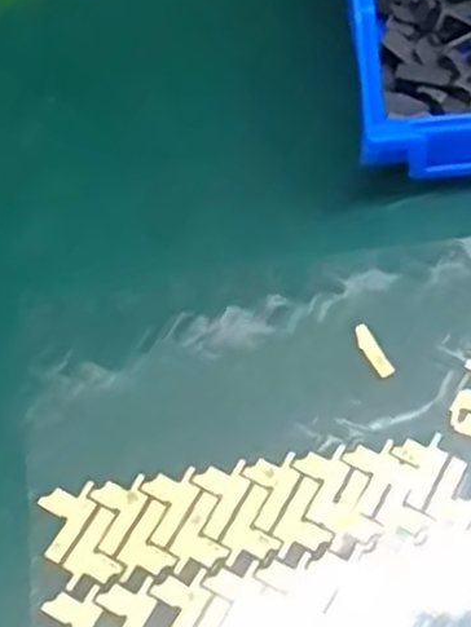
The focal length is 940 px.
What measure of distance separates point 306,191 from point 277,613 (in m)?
0.152

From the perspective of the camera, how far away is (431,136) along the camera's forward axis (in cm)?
32.9

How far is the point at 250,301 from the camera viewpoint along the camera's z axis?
337mm

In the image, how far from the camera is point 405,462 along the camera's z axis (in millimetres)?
311

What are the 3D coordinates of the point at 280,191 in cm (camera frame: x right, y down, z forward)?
(1.7, -4.6, 35.2)

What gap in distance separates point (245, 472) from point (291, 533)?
0.026 meters

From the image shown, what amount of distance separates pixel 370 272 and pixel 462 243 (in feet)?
0.122

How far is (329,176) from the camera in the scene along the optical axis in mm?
353

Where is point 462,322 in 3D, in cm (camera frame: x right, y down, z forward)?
(8.2, 0.3, 33.2)

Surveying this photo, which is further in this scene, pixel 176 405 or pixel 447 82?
pixel 447 82

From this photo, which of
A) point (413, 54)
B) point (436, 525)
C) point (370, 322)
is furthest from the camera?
point (413, 54)

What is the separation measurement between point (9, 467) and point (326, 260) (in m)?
0.131

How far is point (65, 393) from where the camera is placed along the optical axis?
32.8 centimetres

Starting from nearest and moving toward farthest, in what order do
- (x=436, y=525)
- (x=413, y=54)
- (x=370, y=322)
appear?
(x=436, y=525)
(x=370, y=322)
(x=413, y=54)

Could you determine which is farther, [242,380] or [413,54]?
[413,54]

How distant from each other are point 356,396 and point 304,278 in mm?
48

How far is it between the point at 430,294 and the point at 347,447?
6.7 centimetres

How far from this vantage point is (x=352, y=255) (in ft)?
1.129

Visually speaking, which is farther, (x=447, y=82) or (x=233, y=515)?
(x=447, y=82)

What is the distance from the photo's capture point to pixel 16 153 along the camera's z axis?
0.368 meters

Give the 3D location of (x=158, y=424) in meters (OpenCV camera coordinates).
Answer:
(-0.026, 0.038, 0.322)

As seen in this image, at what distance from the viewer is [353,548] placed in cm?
29.9

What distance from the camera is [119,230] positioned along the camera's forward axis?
1.156 feet
